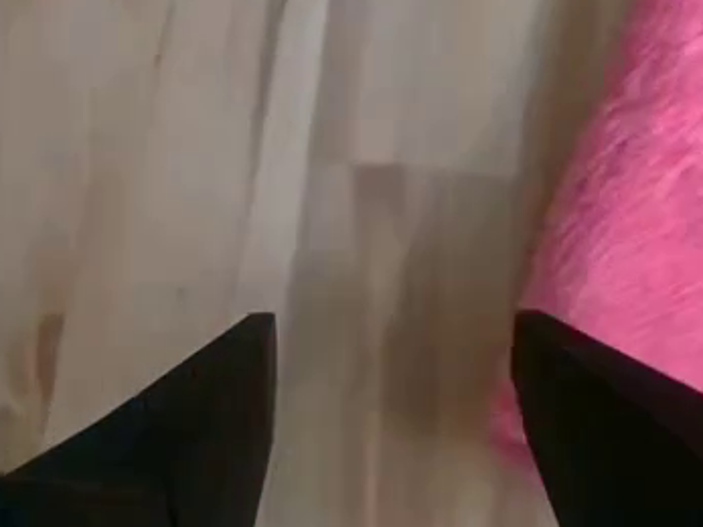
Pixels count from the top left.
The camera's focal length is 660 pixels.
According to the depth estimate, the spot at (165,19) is 141 millimetres from the camera.
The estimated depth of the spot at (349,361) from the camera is 134 millimetres.
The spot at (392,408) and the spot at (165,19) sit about 96 millimetres from each other.
